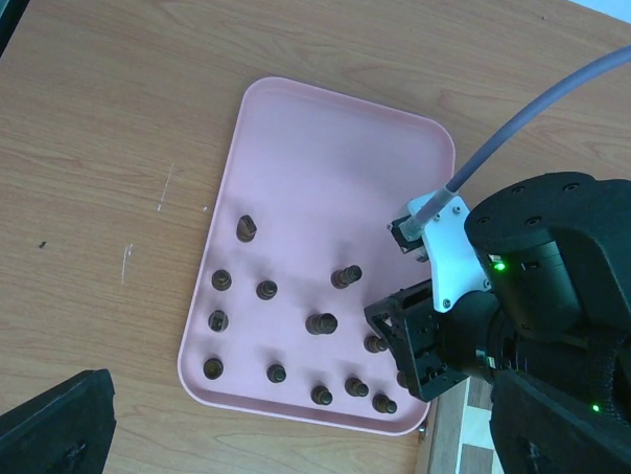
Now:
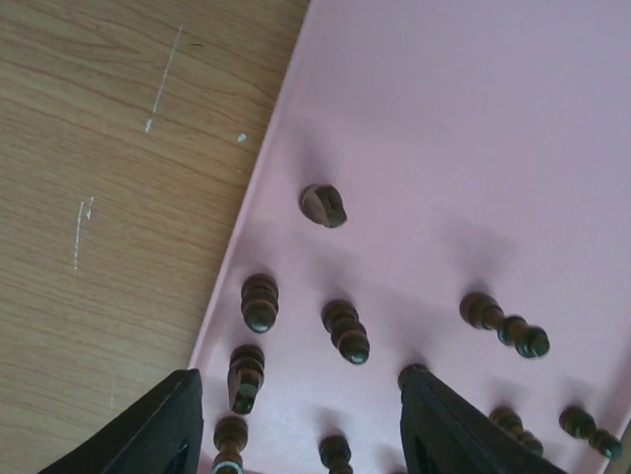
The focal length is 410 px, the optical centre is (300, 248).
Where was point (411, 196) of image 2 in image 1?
[293, 226]
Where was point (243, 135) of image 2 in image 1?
[206, 207]
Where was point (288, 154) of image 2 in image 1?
[228, 213]
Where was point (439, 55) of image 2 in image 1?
[294, 163]
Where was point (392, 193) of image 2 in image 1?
[283, 225]
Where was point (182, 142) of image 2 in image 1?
[176, 213]
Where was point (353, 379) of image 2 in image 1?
[280, 327]
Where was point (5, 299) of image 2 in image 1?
[83, 302]
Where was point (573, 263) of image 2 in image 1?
[386, 250]
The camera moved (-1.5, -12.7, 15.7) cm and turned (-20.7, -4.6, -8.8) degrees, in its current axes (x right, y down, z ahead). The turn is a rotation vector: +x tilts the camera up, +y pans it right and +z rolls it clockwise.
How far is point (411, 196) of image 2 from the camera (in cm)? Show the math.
In image 1: (293, 226)
Lens distortion: small
With the camera's turn undone = (293, 226) rotated by (20.7, 4.6, 8.8) degrees = (343, 69)
Disparity in y = 69 - 196 = -127 px
Pixels from centre = 69 - 248 = -179 px
Depth = (focal length × move down - pixels from centre × move ahead) / disparity = (410 × (-12.7) - (-179) × 15.7) / (-127) = (-5207 - (-2810.3)) / (-127) = -2396.7 / (-127) = 18.9 cm
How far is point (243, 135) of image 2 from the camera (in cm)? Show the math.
In image 1: (206, 207)
Lens distortion: small
With the camera's turn undone = (206, 207) rotated by (20.7, 4.6, 8.8) degrees = (252, 33)
Disparity in y = 33 - 135 = -102 px
Pixels from centre = 33 - 248 = -215 px
Depth = (focal length × move down - pixels from centre × move ahead) / disparity = (410 × (-12.7) - (-215) × 15.7) / (-102) = (-5207 - (-3375.5)) / (-102) = -1831.5 / (-102) = 18.0 cm
